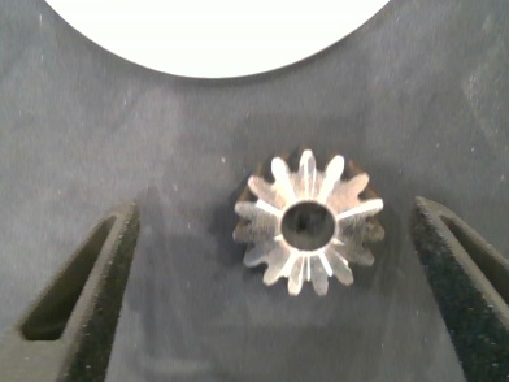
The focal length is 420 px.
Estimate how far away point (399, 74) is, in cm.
12.6
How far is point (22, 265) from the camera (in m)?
0.16
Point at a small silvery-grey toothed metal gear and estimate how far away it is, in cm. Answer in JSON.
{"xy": [309, 224], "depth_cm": 12.6}
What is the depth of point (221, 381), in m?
0.17
